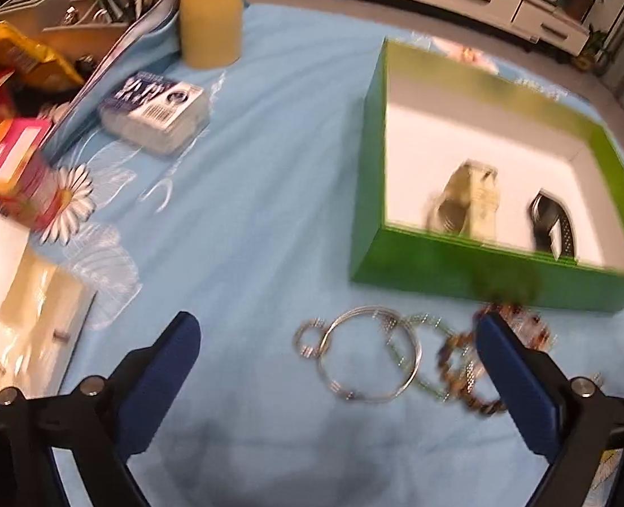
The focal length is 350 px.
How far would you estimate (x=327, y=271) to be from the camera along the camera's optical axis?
225 mm

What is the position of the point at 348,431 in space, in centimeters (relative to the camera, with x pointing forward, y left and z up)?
(17.9, -1.9, -10.2)

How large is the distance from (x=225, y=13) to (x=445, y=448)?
0.400 m

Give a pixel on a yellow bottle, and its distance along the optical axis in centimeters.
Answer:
[213,11], 26.2 centimeters

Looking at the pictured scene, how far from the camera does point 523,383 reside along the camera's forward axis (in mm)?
73

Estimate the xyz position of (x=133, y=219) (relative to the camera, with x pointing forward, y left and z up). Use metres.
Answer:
(0.220, 0.126, 0.021)

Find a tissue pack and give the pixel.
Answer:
[3, 314]

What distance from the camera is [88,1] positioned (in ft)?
0.826

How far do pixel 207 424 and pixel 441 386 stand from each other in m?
0.141

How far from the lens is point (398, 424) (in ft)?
0.602

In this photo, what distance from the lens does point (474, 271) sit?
187 millimetres

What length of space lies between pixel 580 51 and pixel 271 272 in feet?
8.093

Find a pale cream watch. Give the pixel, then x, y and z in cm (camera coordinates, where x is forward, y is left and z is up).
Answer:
(467, 202), at (20.7, -10.0, 3.1)

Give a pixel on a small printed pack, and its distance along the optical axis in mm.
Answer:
[156,112], 232 mm

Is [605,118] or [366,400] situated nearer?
[366,400]

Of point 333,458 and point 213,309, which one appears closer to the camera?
point 333,458

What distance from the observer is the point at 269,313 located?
0.677 feet

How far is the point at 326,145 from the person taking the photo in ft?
0.911

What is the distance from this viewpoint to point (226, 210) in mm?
235

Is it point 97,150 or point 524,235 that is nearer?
point 97,150

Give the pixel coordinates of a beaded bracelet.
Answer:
(461,361)

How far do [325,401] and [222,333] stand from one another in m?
0.071

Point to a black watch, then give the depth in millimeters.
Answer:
(542,214), 260 millimeters
